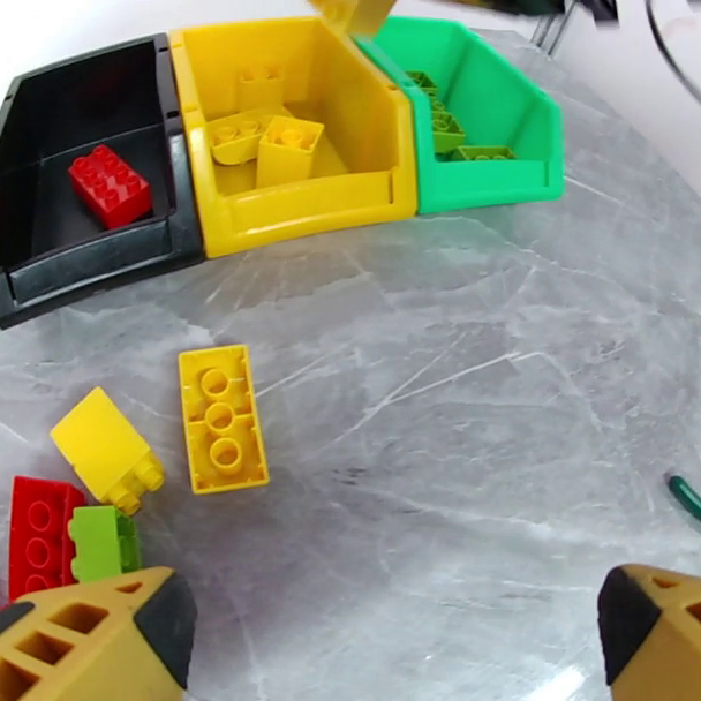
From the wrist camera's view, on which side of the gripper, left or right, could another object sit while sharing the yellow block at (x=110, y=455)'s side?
left
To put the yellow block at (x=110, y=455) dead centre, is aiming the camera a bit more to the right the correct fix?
no
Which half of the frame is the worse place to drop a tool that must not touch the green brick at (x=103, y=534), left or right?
left
